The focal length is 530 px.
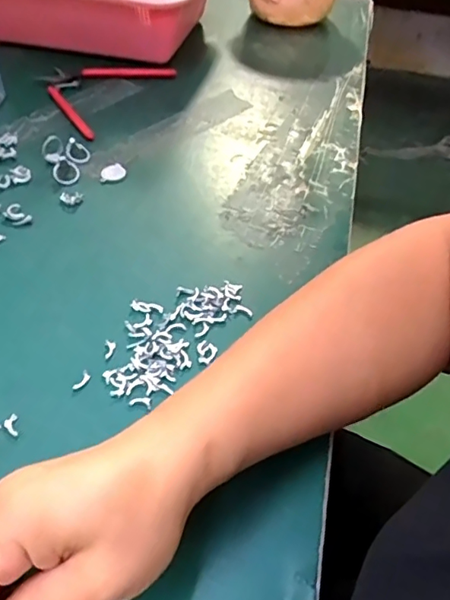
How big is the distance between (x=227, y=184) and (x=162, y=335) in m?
0.18

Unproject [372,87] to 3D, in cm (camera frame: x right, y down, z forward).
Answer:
(49.0, -70.9, 176.1)

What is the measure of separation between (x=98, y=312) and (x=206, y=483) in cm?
16.3

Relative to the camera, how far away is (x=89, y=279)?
1.238 feet

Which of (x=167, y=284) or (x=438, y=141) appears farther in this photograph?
(x=438, y=141)

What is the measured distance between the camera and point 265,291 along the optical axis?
0.37 metres

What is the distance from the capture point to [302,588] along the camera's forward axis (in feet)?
0.81

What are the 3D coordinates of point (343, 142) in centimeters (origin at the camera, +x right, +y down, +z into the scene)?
(11.6, -15.3, 51.4)

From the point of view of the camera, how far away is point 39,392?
311mm

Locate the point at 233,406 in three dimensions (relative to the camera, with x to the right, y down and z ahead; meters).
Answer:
(0.004, 0.048, 0.240)

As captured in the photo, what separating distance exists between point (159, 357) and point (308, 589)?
151mm

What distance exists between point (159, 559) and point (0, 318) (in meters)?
0.21

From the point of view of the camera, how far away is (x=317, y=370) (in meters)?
0.26

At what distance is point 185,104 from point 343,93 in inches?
6.88

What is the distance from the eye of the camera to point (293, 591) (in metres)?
0.24

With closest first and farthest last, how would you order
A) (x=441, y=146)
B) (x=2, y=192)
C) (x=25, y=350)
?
(x=25, y=350)
(x=2, y=192)
(x=441, y=146)

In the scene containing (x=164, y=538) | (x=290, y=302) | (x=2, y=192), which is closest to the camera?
(x=164, y=538)

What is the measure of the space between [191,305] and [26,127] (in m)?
0.28

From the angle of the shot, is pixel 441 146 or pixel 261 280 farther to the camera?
pixel 441 146

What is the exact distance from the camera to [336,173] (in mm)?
476

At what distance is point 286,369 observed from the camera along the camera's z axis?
257 mm

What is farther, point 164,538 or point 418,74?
point 418,74

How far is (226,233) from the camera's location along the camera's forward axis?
1.363 ft
